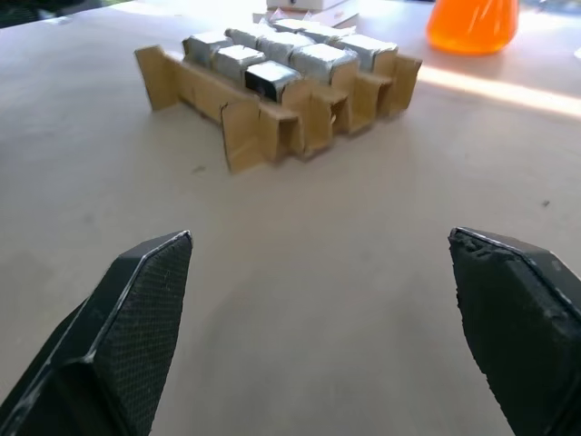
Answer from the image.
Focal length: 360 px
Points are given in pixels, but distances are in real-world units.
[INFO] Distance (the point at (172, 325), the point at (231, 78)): 23 cm.
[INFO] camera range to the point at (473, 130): 25 cm.
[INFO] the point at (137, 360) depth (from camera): 7 cm.
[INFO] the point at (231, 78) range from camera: 28 cm.
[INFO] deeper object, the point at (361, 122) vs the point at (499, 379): The point at (361, 122).
